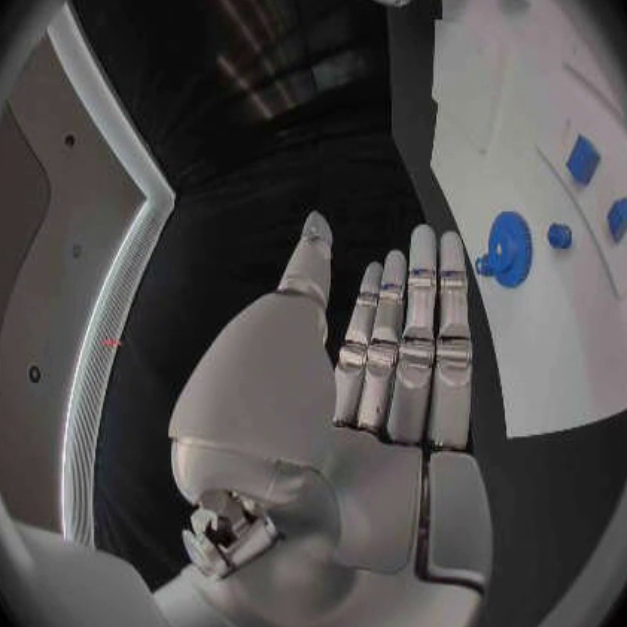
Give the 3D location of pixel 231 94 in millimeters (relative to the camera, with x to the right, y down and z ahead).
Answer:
(-527, -1122, 958)

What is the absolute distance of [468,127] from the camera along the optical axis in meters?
0.173

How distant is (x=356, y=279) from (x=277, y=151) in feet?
3.444

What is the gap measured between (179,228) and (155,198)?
474 millimetres

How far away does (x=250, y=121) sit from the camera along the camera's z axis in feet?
3.622

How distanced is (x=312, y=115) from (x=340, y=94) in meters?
0.210

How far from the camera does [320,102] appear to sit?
98.3 centimetres

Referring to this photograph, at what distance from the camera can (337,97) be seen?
94.9 cm

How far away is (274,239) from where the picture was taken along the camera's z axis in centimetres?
92.9

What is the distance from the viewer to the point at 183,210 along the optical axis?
1.414 meters

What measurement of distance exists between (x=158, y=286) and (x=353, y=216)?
1276mm

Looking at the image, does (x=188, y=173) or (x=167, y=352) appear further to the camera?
(x=188, y=173)

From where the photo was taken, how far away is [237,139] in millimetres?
1198

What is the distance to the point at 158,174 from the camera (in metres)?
1.355

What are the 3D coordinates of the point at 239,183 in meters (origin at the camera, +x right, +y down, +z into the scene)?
(-0.509, -0.707, 1.234)

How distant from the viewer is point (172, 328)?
0.958 metres

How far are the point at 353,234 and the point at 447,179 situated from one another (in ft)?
1.795

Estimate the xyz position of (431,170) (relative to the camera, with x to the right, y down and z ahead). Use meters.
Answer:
(0.229, -0.222, 0.321)

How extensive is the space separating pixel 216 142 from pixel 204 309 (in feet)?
3.471

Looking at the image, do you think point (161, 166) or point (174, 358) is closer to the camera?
point (174, 358)
